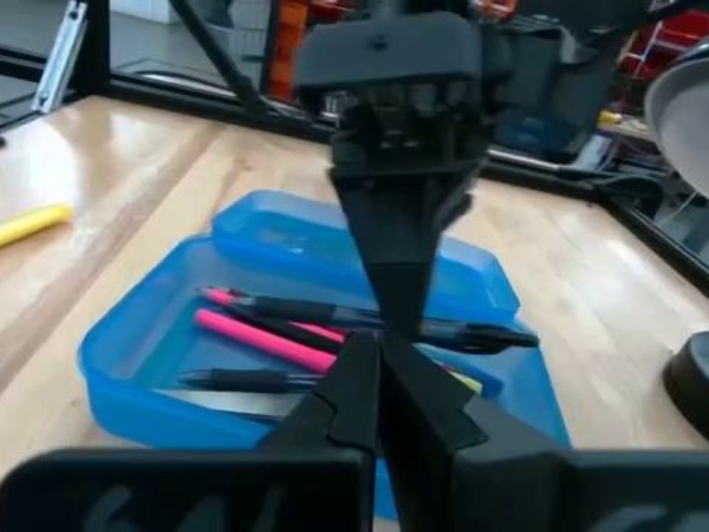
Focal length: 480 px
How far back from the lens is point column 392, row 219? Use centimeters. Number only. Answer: 20.0
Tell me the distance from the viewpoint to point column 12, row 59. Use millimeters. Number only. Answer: 591
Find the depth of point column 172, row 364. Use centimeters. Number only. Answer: 25.2
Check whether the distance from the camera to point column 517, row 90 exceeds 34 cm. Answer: no
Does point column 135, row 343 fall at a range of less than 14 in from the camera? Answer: yes
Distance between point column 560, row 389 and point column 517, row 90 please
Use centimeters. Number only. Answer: 20.5
